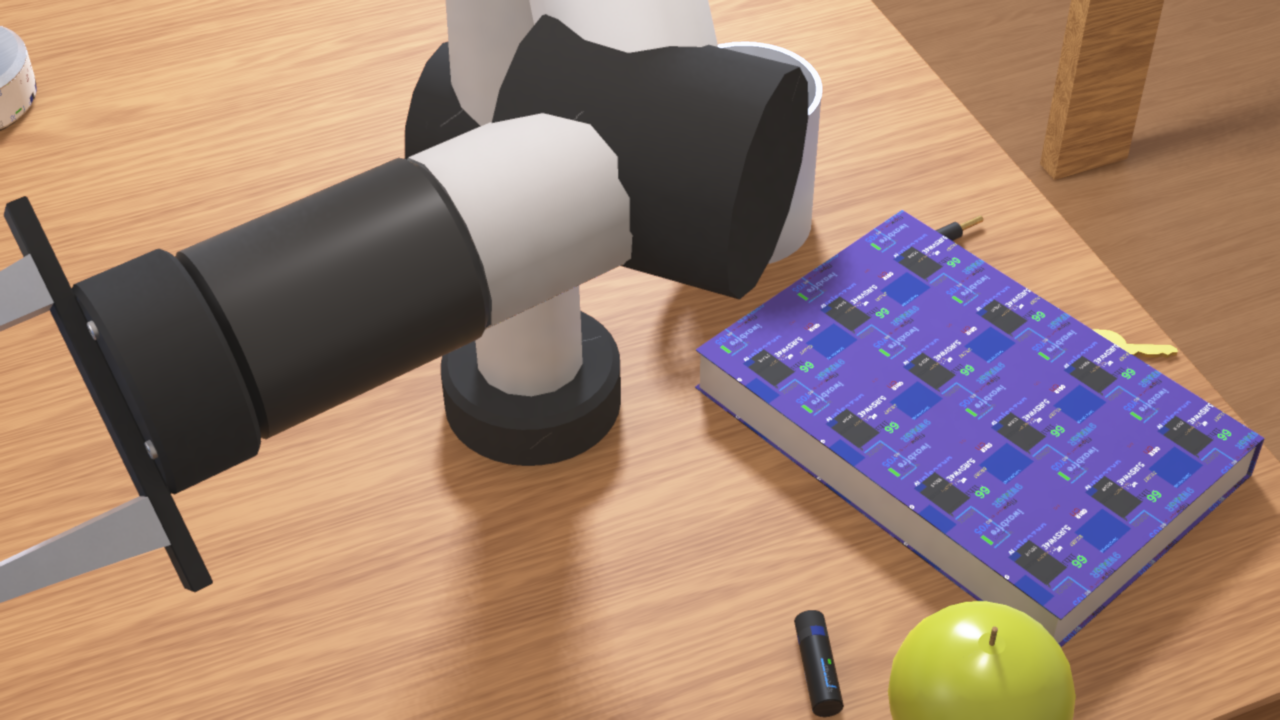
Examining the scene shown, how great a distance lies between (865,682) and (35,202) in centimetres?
56.8

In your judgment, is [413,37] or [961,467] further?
[413,37]

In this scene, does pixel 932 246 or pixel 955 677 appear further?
pixel 932 246

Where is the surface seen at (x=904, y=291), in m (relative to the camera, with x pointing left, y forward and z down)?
(-0.141, 0.985, -0.036)

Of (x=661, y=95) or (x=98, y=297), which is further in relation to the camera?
(x=661, y=95)

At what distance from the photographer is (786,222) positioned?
102.8 centimetres

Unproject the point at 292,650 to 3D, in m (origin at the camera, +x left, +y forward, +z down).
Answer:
(0.161, 0.859, 0.135)

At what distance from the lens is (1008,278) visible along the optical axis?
0.992 meters

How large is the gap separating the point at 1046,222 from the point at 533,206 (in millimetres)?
615

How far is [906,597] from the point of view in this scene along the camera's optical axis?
87.9 centimetres

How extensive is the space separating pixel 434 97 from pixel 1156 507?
0.389 m

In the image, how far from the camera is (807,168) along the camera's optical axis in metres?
1.014

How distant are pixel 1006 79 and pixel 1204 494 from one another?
6.231ft

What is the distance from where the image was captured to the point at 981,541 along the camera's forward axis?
0.865 meters

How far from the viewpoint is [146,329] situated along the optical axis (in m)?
0.472

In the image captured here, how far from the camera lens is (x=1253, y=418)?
2239mm

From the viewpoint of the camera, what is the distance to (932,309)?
3.200 feet

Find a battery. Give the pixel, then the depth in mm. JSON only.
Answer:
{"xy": [818, 663], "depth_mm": 835}
